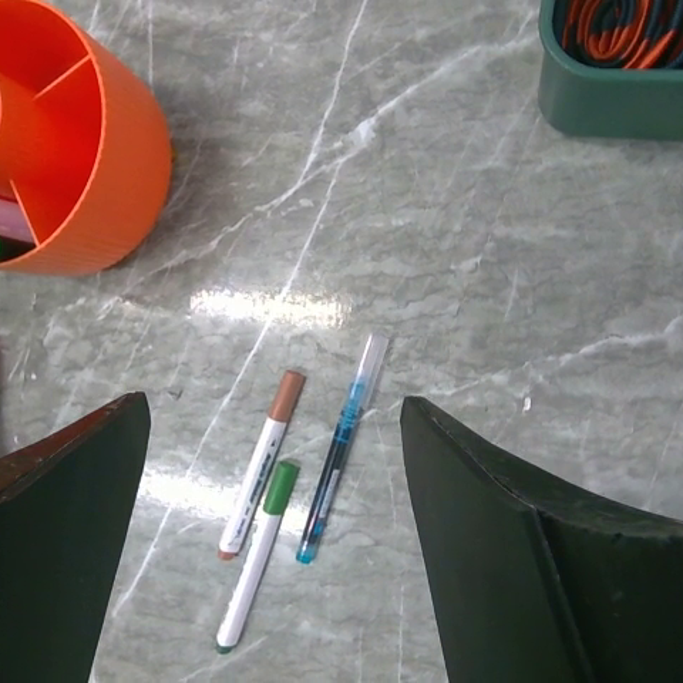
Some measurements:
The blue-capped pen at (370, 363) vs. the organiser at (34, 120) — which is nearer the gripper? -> blue-capped pen
